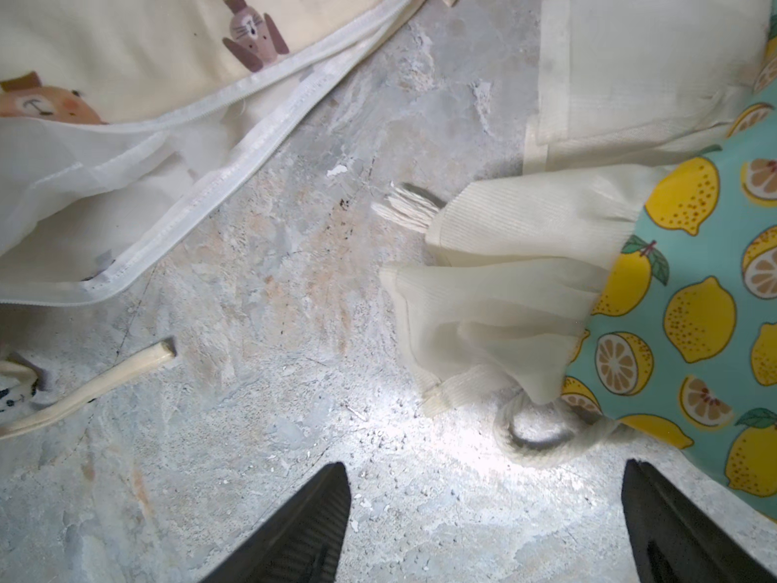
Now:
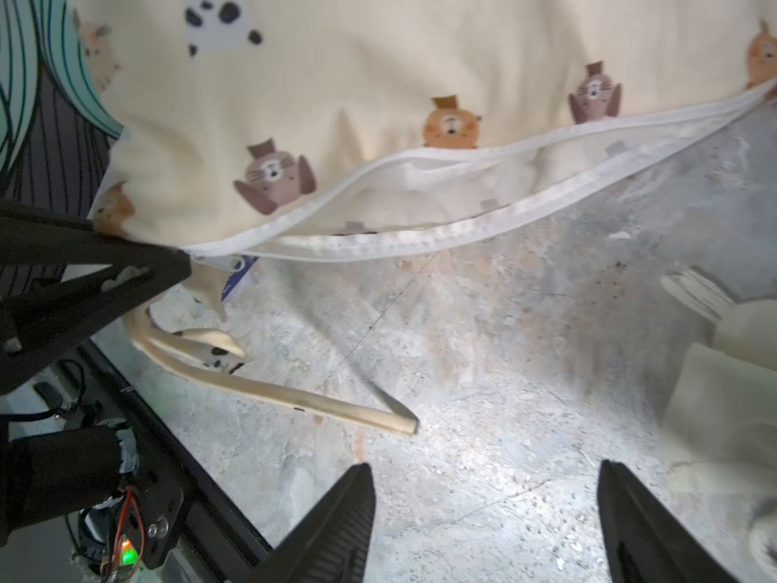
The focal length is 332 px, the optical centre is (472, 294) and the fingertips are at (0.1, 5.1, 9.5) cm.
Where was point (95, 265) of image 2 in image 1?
out of view
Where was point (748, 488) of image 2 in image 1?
[488, 389]
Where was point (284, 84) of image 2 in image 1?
out of view
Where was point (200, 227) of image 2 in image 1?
out of view
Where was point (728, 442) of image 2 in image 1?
[448, 351]
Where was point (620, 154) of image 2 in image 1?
[306, 80]
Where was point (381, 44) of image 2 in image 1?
out of view
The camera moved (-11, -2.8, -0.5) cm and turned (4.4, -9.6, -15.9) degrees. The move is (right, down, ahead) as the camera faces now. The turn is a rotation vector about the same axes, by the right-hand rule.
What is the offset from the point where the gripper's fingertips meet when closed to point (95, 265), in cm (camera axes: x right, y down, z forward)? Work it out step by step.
In image 1: out of view, so can't triangulate
Estimated depth ≈ 15.1 cm
Right of the camera = (x - centre x) * depth / focal length = (95 - 472) * 15.1 / 332 = -17.1 cm
Down from the camera = (y - centre y) * depth / focal length = (265 - 294) * 15.1 / 332 = -1.3 cm
Offset = (right, down, depth) - fingertips = (-17.1, -1.3, 15.1) - (0.1, 5.1, 9.5) = (-17.2, -6.4, 5.6) cm
Is that point where the fingertips would close? no
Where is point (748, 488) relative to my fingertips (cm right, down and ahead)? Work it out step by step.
In image 1: (488, 389)
Lens distortion: small
Without the rotation = (488, 389) rotated by (-4.4, 9.6, 15.9) degrees = (513, 427)
Disparity in x = 513 - 748 = -235 px
Pixels from centre = 513 - 472 = 41 px
Depth = (focal length * move right - pixels from centre * move ahead) / disparity = (332 * (-11) - 41 * (-0.5)) / (-235) = (-3652 - (-20.5)) / (-235) = -3631.5 / (-235) = 15.5 cm
Right of the camera ≈ 12.9 cm
Down from the camera ≈ 8.5 cm
Offset = (right, down, depth) - fingertips = (12.9, 8.5, 15.5) - (0.1, 5.1, 9.5) = (12.8, 3.4, 6.0) cm
Is that point where the fingertips would close? no
